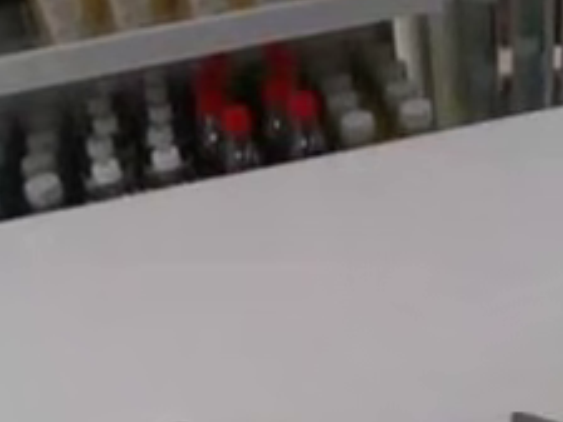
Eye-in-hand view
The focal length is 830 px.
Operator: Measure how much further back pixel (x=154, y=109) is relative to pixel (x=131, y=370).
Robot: Pixel (x=154, y=109) is farther by 77.0 centimeters.
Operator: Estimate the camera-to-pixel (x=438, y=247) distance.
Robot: I'd say 31.5 centimeters.
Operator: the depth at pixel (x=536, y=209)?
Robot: Somewhere near 32.8 centimeters.
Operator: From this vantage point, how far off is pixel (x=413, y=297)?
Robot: It's about 29.1 centimeters away.
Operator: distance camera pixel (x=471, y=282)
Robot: The camera is 29.3 centimeters from pixel (x=471, y=282).
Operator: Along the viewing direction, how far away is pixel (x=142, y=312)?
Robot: That's 30.6 centimeters.
